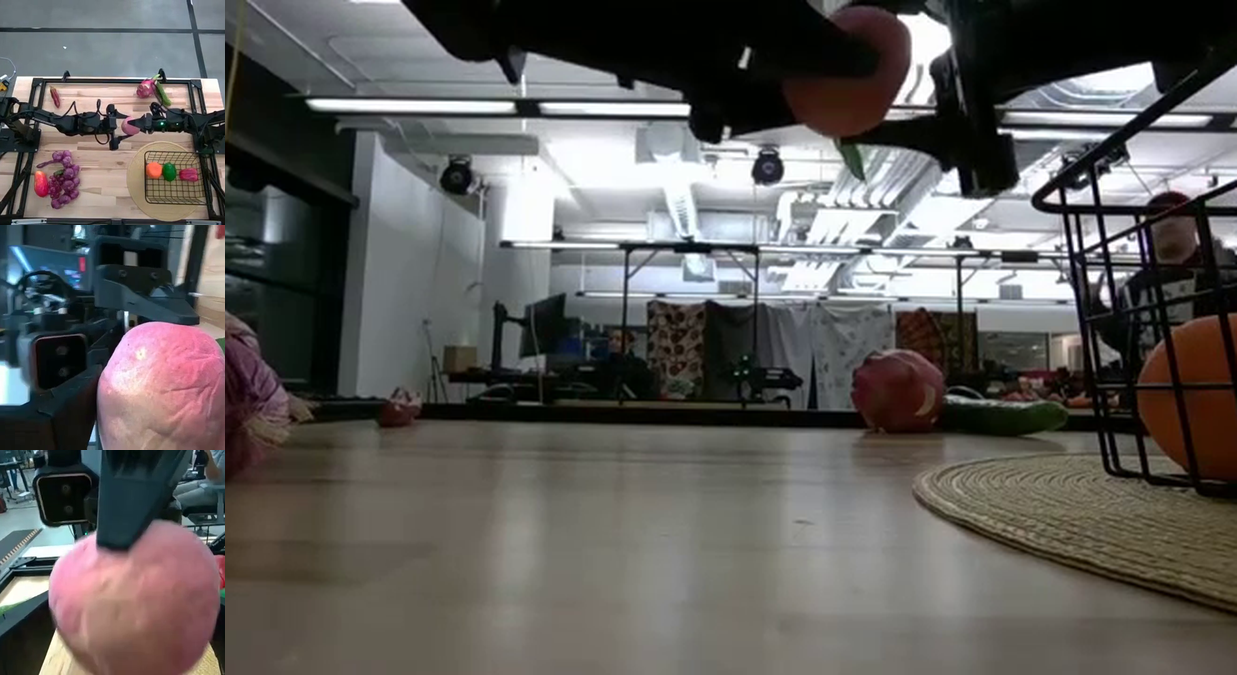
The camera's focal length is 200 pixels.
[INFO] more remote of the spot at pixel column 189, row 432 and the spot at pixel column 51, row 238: spot at pixel column 51, row 238
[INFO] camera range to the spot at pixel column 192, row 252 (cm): 58
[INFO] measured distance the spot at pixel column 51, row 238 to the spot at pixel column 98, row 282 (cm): 353
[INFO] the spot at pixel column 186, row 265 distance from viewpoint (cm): 61
